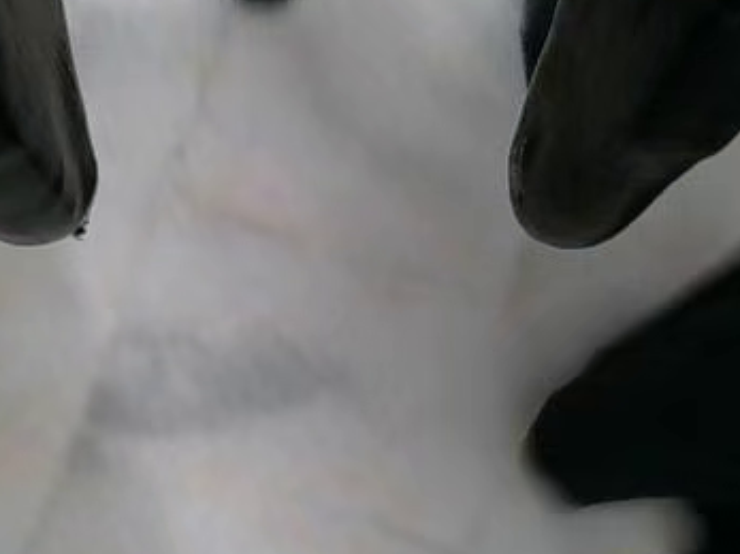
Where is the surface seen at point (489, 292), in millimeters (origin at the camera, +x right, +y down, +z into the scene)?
(90, 12, 671)

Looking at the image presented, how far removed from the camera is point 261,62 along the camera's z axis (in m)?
0.631

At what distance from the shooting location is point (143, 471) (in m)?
0.627

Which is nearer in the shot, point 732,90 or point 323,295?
point 732,90

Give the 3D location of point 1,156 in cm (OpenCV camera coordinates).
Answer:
(-3.3, -1.1, 7.4)

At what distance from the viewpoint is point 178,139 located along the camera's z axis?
62.4cm

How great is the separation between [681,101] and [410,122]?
1.925ft

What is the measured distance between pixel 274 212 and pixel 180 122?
95mm

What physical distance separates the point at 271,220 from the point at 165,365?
0.134m

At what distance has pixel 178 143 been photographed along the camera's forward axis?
62.4cm

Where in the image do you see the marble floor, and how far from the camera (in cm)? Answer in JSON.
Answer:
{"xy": [137, 510], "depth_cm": 62.7}

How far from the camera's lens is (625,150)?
3.25 inches

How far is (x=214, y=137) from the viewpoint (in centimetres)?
62.8

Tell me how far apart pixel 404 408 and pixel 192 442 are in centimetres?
16.1

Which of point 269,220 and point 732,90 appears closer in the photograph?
point 732,90

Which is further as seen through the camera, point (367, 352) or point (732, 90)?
point (367, 352)

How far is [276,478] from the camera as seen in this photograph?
2.114ft

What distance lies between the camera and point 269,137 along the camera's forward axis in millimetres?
635
